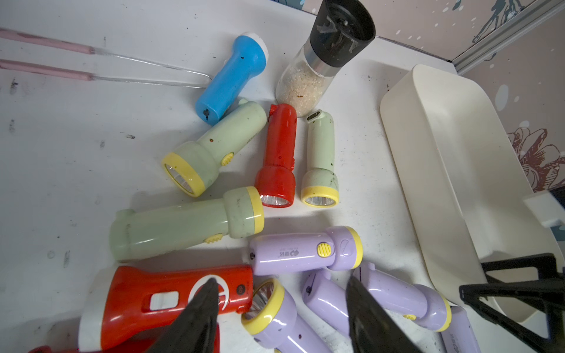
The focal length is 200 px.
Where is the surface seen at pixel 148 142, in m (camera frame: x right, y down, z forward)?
(-0.139, -0.029, 0.207)

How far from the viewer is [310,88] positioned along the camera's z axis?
24.8 centimetres

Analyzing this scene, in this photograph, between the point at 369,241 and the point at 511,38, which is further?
the point at 511,38

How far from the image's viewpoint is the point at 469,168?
0.430 meters

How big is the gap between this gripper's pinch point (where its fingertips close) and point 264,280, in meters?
0.131

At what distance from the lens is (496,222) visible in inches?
15.39

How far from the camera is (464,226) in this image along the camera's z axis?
0.242 m

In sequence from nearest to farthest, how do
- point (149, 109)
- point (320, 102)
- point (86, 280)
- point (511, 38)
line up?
point (86, 280), point (149, 109), point (320, 102), point (511, 38)

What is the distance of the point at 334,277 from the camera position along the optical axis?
9.63 inches

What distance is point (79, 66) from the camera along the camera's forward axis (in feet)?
0.661

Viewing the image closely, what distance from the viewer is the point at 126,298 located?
134mm

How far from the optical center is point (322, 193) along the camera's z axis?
8.75 inches

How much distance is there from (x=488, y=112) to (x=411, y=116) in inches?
9.77

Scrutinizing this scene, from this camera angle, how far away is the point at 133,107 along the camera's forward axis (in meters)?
0.211

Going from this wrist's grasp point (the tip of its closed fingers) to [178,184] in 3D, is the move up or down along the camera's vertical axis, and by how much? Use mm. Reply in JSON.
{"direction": "up", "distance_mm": 39}

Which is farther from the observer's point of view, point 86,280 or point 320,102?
point 320,102

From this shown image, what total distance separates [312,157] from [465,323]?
0.945ft

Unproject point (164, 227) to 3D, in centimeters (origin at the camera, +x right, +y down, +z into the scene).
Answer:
(-9.5, 4.2, 16.1)

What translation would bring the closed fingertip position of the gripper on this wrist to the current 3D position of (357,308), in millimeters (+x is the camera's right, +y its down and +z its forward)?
(31, 2, -14)

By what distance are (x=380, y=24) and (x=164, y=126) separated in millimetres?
537

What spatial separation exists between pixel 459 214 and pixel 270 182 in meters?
0.242

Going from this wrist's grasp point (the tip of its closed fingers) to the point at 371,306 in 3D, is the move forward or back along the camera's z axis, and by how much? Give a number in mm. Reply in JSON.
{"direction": "back", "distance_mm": 21}

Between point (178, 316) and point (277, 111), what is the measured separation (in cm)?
21.5

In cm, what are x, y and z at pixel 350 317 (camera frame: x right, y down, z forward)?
(3.1, 6.1, 8.9)

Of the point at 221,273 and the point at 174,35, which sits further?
the point at 174,35

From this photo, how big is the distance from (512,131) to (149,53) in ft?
2.776

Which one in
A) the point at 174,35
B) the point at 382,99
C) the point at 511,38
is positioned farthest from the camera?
the point at 511,38
